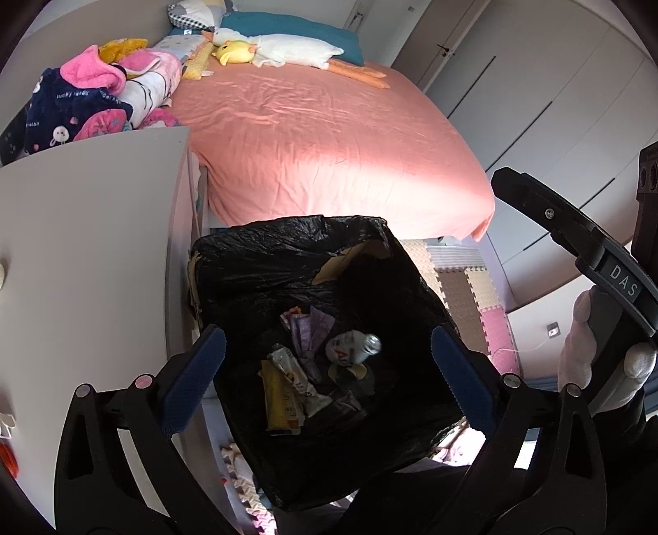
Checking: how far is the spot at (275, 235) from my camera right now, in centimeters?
The spot at (275, 235) sits about 36.4 cm away.
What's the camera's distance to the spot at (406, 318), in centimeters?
About 42.6 cm from the camera.
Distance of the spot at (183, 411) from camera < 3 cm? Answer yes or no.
no
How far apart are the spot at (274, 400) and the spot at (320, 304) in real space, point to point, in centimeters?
Approximately 22.7 cm.
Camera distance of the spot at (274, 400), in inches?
I'd say 15.7 in.
